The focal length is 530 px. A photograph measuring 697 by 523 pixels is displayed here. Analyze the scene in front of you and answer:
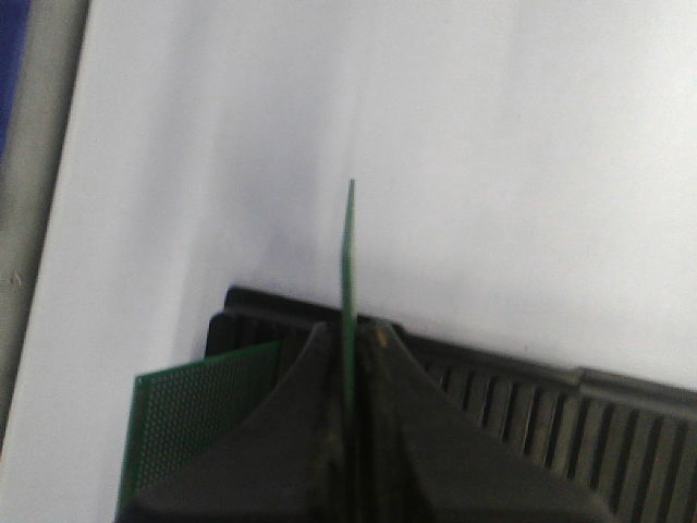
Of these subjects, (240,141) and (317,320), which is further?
(240,141)

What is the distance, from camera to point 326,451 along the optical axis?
0.232ft

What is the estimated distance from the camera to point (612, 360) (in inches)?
9.87

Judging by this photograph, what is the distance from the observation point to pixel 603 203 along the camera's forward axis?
0.26 metres

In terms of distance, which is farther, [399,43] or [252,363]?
[399,43]

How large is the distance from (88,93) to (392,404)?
0.940ft

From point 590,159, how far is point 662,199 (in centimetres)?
3.7

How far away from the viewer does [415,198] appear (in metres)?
0.27

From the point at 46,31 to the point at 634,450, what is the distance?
0.34 metres

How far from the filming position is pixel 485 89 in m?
0.27

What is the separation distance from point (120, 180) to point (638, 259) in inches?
10.58

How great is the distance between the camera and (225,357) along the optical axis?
0.21 meters

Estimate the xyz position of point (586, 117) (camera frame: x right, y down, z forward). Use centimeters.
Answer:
(11.5, -5.8, 26.1)

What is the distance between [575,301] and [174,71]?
240 millimetres

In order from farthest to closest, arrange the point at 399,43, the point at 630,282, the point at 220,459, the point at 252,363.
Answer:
the point at 399,43
the point at 630,282
the point at 252,363
the point at 220,459

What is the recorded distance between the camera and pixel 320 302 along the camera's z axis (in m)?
0.28

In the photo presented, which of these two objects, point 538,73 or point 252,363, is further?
point 538,73

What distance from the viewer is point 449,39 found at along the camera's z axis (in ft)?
0.90

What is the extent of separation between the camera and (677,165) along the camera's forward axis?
0.829 feet

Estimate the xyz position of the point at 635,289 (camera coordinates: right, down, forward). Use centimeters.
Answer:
(13.4, 2.4, 25.2)

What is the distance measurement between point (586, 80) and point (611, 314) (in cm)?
11.3

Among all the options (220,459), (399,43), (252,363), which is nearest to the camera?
(220,459)

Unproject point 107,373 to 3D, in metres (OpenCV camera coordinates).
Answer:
(-0.130, 0.073, 0.289)
